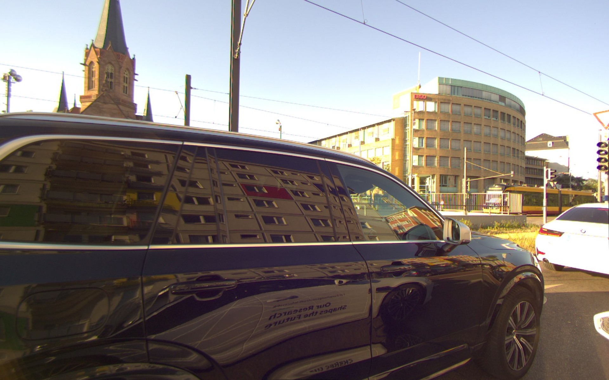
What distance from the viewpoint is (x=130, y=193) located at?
1283mm

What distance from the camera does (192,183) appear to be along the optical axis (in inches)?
55.6

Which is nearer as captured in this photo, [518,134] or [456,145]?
[456,145]

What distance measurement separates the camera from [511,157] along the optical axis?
72.3 m

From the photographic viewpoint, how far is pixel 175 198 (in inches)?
52.7

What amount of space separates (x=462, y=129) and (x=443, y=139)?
4843mm

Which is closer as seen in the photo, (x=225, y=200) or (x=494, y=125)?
(x=225, y=200)

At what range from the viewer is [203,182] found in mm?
1395

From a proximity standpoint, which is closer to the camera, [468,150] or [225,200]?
[225,200]

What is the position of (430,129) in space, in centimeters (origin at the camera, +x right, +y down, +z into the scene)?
(2461, -1217, 6234)

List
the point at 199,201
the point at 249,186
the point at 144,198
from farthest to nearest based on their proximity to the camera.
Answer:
the point at 249,186 > the point at 199,201 > the point at 144,198

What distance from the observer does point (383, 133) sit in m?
75.4

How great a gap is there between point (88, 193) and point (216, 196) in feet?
1.65

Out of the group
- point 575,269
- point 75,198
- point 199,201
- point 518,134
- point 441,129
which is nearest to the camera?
point 75,198

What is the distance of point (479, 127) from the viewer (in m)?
65.7

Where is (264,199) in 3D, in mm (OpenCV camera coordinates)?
(-211, 34, 1545)

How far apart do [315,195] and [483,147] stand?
7526 cm

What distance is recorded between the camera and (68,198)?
112cm

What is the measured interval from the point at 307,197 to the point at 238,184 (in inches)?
19.1

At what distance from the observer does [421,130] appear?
6205 centimetres

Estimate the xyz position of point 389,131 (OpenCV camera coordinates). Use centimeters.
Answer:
(1923, -1365, 7245)

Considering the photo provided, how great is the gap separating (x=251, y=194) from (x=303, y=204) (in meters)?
0.34

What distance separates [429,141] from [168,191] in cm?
6695
